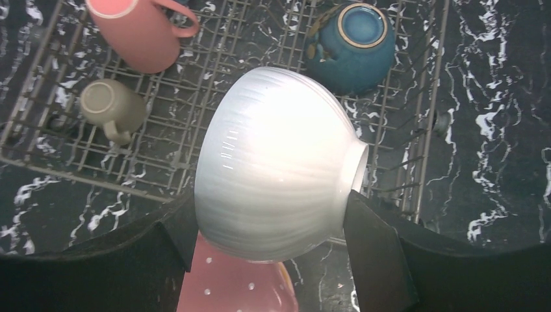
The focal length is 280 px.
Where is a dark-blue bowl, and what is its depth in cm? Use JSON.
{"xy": [351, 40], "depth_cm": 33.2}
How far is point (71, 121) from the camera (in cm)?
39.4
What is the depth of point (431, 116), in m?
0.293
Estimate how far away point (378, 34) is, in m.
0.333
